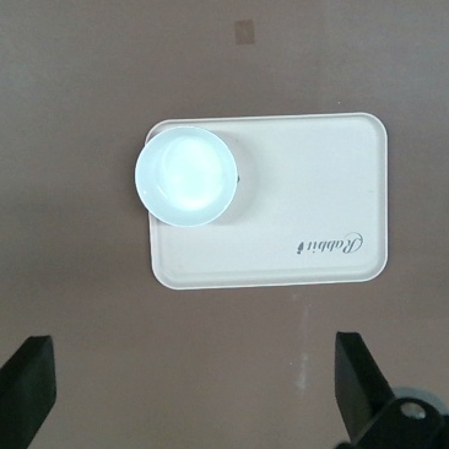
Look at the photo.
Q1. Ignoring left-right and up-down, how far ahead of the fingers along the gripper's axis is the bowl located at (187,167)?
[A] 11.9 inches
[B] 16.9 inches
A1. B

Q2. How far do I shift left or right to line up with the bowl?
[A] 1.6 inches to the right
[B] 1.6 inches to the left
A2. B

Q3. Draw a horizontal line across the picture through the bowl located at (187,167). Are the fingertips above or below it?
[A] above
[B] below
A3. B

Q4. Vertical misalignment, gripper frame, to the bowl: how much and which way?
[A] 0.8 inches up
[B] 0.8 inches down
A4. A

